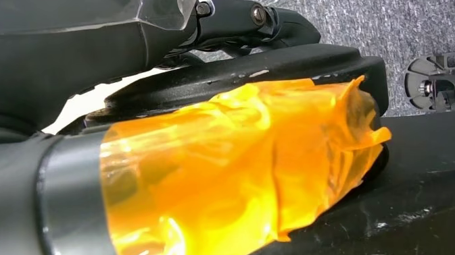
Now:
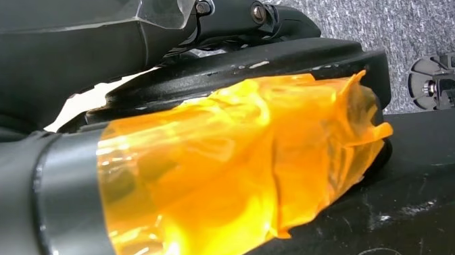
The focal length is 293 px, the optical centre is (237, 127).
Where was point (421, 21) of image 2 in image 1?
[418, 21]
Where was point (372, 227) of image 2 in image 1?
[369, 234]
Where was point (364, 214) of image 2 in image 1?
[361, 221]
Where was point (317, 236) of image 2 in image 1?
[315, 243]
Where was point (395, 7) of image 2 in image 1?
[393, 6]
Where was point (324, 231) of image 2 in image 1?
[321, 238]
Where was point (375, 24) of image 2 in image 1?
[372, 23]
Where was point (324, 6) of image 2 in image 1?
[321, 4]
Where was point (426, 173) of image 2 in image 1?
[422, 180]
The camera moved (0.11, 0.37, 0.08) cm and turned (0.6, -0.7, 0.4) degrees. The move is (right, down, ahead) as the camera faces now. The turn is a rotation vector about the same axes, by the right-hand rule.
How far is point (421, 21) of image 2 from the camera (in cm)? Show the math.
In image 1: (418, 21)
Lens distortion: small
Corrected for the turn = (418, 21) rotated by (-0.6, 0.7, -0.4) degrees = (422, 22)
Disparity in x = 422 − 421 = 1 px, too small to triangulate
Depth ≈ 93.6 cm
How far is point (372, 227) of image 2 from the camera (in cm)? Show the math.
In image 1: (369, 234)
Lens distortion: small
Corrected for the turn = (369, 234) rotated by (-0.6, 0.7, -0.4) degrees = (375, 237)
Disparity in y = 237 − 227 = 10 px
Pixels from centre = 237 − 127 = 110 px
Depth = (focal length × move down − pixels from centre × move ahead) / disparity = (293 × 0.37 − 110 × 0.08) / 10 = (108.41 − 8.8) / 10 = 99.61 / 10 = 10.0 cm
